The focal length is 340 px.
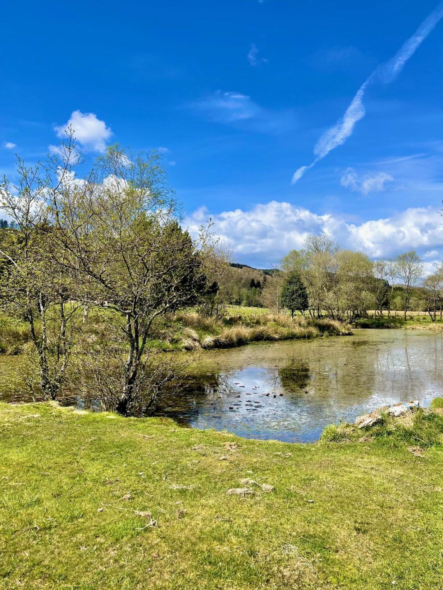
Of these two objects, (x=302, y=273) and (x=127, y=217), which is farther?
(x=302, y=273)

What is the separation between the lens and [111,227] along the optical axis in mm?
9922

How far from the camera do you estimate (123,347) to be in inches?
451

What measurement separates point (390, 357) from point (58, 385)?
21.6 meters

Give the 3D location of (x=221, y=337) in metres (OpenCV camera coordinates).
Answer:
(-0.02, 3.59, 28.52)

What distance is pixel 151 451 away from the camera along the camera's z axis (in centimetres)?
622

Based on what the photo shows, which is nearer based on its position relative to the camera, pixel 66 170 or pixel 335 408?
pixel 66 170

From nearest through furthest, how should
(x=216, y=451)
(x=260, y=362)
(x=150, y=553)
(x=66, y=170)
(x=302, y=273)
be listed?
(x=150, y=553), (x=216, y=451), (x=66, y=170), (x=260, y=362), (x=302, y=273)

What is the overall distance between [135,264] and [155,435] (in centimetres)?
454

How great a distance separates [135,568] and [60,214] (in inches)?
333

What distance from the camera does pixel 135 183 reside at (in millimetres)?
23750

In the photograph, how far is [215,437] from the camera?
759 centimetres

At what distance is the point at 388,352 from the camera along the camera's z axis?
2623 centimetres

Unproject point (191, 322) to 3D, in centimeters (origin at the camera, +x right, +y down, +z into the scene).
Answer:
(-257, 238, 2911)

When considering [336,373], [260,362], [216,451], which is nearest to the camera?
[216,451]

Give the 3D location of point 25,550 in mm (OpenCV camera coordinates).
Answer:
(-1921, 2513, 3348)

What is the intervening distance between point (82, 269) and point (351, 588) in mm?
7722

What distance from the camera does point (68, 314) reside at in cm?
1094

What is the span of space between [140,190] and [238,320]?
23936 millimetres

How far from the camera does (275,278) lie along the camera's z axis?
5388cm

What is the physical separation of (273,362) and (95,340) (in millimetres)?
12554

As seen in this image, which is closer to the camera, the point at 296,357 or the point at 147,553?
the point at 147,553

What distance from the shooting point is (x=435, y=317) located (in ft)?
189
